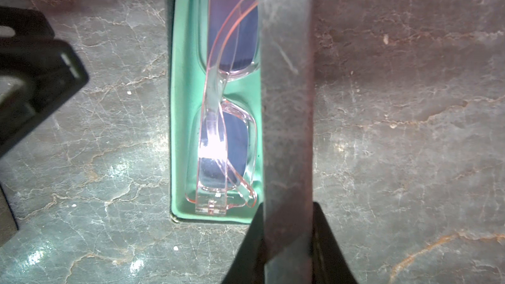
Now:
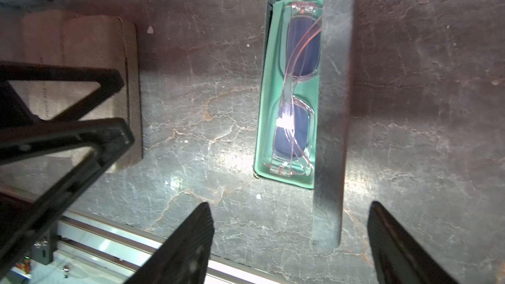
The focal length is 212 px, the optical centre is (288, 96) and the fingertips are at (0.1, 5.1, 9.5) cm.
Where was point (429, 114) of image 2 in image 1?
[336, 158]
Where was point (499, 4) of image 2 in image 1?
[398, 50]
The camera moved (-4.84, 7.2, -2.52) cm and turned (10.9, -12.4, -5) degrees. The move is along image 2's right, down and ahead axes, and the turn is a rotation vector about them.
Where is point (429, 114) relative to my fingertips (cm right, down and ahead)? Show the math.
In image 1: (336, 158)
Lens distortion: small
Without the rotation = (336, 158) rotated by (-10.9, 12.4, 5) degrees = (386, 219)
Disparity in y = 219 - 114 = 105 px
Pixels from centre = 219 - 96 = 123 px
Depth = (focal length * move down - pixels from centre * move ahead) / disparity = (212 * 7.2 - 123 * (-2.52)) / 105 = (1526.4 - (-309.96)) / 105 = 1836.36 / 105 = 17.5 cm
Right of the camera = (x - centre x) * depth / focal length = (429 - 288) * 17.5 / 212 = 11.6 cm
Down from the camera = (y - centre y) * depth / focal length = (114 - 96) * 17.5 / 212 = 1.5 cm
From the fingertips = (right, down, depth) - fingertips = (11.6, 1.5, 17.5) - (0.1, 5.1, 9.5) = (11.5, -3.6, 8.0) cm
Would closing now pinch that exact spot? no
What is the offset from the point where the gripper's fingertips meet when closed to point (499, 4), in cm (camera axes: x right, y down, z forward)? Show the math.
In image 1: (398, 50)
Lens distortion: small
Without the rotation = (398, 50) rotated by (-10.9, 12.4, 5) degrees = (464, 100)
Disparity in y = 100 - 4 = 96 px
Pixels from centre = 100 - 96 = 4 px
Depth = (focal length * move down - pixels from centre * move ahead) / disparity = (212 * 7.2 - 4 * (-2.52)) / 96 = (1526.4 - (-10.08)) / 96 = 1536.48 / 96 = 16.0 cm
Right of the camera ≈ 16.0 cm
Down from the camera ≈ -6.5 cm
From the fingertips = (right, down, depth) - fingertips = (16.0, -6.5, 16.0) - (0.1, 5.1, 9.5) = (15.9, -11.6, 6.5) cm
Would closing now pinch that exact spot? no
